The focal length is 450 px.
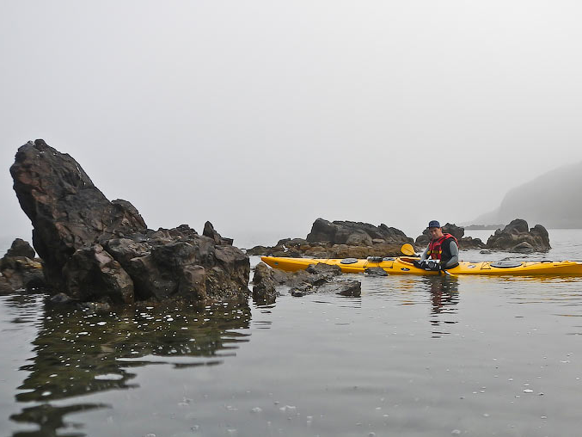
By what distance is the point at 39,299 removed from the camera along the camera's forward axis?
15.0 meters

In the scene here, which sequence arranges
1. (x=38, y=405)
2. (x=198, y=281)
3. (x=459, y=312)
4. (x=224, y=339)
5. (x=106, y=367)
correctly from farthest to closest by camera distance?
1. (x=198, y=281)
2. (x=459, y=312)
3. (x=224, y=339)
4. (x=106, y=367)
5. (x=38, y=405)

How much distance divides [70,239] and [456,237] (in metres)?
51.0

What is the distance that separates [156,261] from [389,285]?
8.76 m

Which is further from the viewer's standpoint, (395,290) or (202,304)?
(395,290)

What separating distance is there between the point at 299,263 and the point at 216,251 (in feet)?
29.5

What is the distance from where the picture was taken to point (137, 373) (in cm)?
657

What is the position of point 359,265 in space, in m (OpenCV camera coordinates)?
(3.47, 2.36, 22.69)

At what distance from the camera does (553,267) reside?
1873 centimetres

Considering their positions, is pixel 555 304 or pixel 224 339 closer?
pixel 224 339

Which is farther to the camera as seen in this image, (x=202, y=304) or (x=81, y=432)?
(x=202, y=304)

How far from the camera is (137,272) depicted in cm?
1363

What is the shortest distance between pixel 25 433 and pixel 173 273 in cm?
928

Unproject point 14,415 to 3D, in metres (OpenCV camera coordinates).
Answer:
(-3.03, 2.15, 5.08)

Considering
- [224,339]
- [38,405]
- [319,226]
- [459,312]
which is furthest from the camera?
[319,226]

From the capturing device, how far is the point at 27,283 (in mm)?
17872

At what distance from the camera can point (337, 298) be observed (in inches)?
559

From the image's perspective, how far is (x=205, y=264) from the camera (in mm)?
14725

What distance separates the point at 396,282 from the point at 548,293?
5.78 metres

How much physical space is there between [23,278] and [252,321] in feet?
44.2

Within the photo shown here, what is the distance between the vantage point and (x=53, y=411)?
5.08m

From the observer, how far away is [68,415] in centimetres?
496

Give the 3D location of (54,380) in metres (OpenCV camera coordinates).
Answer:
(-3.22, 2.21, 6.29)
